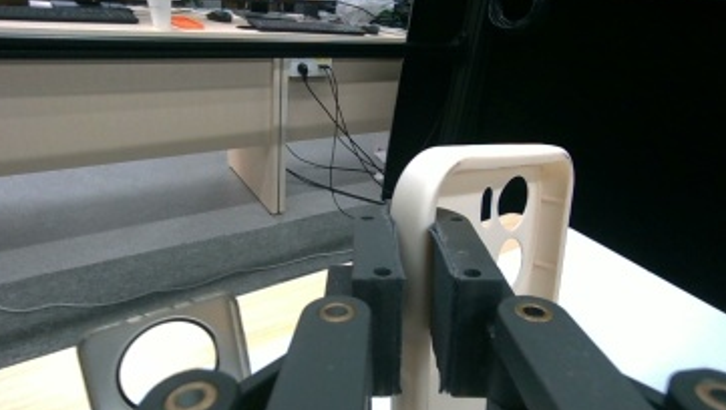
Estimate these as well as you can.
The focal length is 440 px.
In this image, the depth of the surface at (316, 55) is roughly 122 cm.
The scene depth at the surface at (5, 105) is 126 cm.
In this image, the depth of the surface at (628, 274) is roughly 57 cm.
Between the surface at (531, 33) and the surface at (216, 378), the one closer to the camera is the surface at (216, 378).
